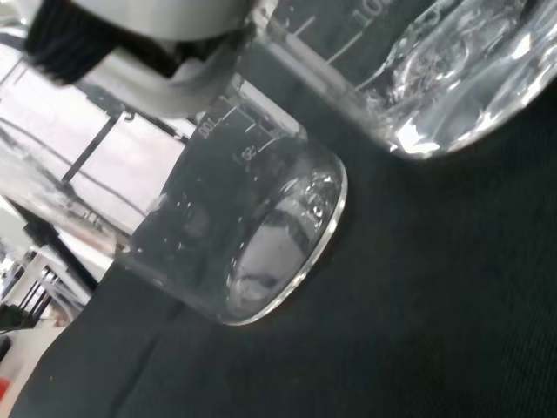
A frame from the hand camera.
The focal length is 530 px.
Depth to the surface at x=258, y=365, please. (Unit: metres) 0.139 m
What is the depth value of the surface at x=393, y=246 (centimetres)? 12.1 cm
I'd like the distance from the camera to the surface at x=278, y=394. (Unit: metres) 0.124 m
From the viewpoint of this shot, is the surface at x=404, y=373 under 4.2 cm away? no
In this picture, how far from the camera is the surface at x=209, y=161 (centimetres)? 14.3 cm
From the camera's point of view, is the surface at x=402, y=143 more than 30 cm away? no
